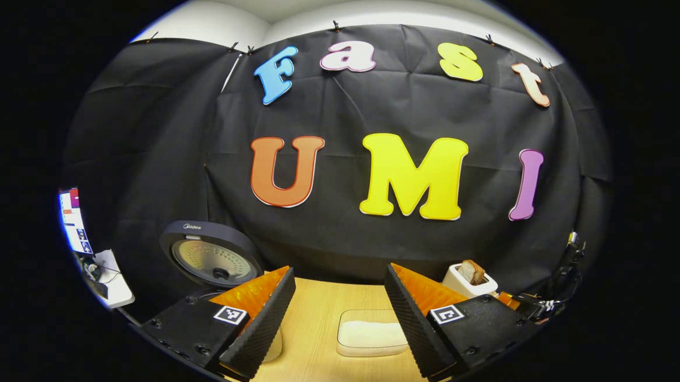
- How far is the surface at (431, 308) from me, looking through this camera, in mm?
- About 72mm
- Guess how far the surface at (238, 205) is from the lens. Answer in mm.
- About 682mm
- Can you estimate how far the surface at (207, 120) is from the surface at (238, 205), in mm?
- About 503mm
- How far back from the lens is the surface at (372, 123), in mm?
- About 538mm
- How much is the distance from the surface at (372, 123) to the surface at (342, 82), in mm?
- About 226mm
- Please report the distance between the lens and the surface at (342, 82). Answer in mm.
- About 561mm
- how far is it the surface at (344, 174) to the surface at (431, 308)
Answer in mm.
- About 534mm
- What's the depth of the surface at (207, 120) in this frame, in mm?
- About 659mm
